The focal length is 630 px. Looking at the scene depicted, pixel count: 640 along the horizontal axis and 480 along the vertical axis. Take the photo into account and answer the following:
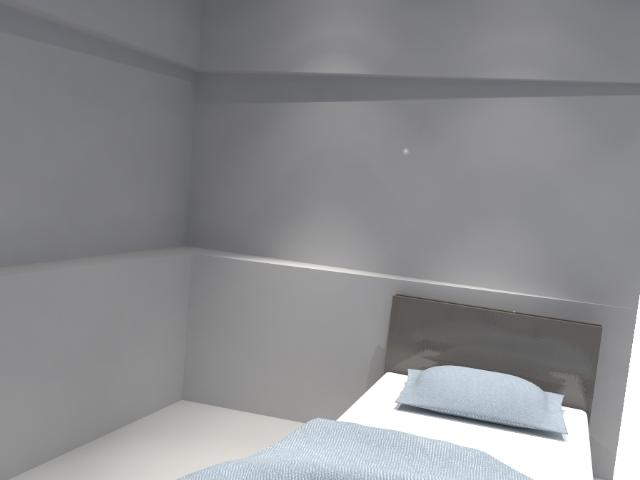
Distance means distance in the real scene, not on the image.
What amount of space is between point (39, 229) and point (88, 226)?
1.06 ft

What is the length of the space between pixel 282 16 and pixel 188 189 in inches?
47.7

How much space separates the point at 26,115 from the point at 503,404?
2424mm

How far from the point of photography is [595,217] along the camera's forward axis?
3.20m

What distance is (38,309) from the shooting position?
9.04 ft

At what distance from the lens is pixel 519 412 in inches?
105

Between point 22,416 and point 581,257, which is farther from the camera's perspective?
point 581,257

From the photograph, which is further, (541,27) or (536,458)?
(541,27)

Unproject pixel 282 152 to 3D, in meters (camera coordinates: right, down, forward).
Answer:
(-0.23, -0.53, 3.80)

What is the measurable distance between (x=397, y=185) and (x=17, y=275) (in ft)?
6.51

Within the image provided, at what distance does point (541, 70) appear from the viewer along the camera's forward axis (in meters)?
3.21

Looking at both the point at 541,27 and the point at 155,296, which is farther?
the point at 155,296

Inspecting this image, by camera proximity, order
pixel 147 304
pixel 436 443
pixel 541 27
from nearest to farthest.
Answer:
pixel 436 443 < pixel 541 27 < pixel 147 304

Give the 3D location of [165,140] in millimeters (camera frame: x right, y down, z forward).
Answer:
(-914, -588, 3758)

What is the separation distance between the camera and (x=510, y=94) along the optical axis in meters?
3.31

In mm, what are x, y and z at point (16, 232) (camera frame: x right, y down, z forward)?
(-1347, -32, 2804)

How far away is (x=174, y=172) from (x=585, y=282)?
2420 millimetres

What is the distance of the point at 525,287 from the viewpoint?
334cm

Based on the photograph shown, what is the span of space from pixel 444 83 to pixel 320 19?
792 millimetres

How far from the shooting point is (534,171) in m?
3.29

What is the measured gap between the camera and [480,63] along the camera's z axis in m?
3.30

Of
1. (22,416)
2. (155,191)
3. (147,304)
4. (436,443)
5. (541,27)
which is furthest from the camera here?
(155,191)

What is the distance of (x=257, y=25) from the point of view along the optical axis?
12.1ft
